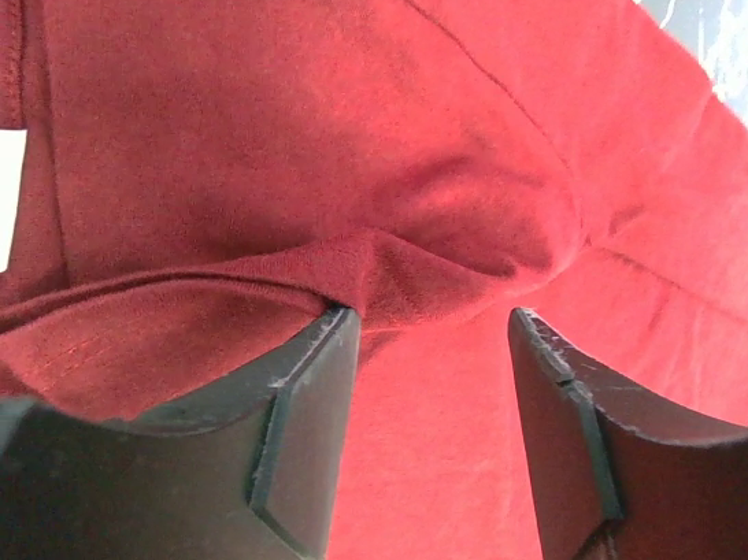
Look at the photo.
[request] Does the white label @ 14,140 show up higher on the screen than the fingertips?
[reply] Yes.
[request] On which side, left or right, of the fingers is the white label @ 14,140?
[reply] I'm going with left.
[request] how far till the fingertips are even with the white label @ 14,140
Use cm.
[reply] 0.6 centimeters more.
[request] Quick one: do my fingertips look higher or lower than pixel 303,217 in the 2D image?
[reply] The fingertips are lower in the 2D image.
